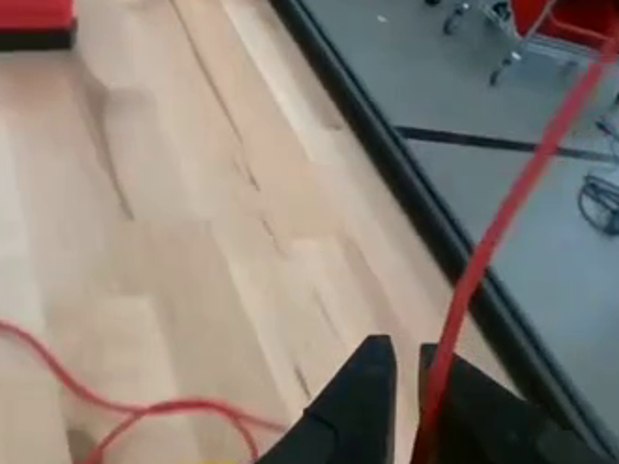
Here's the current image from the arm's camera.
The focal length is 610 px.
From the camera's viewpoint, the closer of point (333, 238) and point (62, 393) is point (62, 393).
From the camera's viewpoint, the closer of point (154, 421) and point (363, 178) is point (154, 421).
From the camera's viewpoint, the closer of point (403, 115) and point (337, 186) is point (337, 186).
Taking depth into account, point (337, 186) and point (154, 421) are 0.205 metres apart.
From the viewpoint of this photo, point (414, 296) is 0.346 metres away.
distance from point (62, 393) to point (414, 296) is roughly 0.194 metres
The distance separating point (333, 238) and point (403, 115) is roughly 1.931 metres.
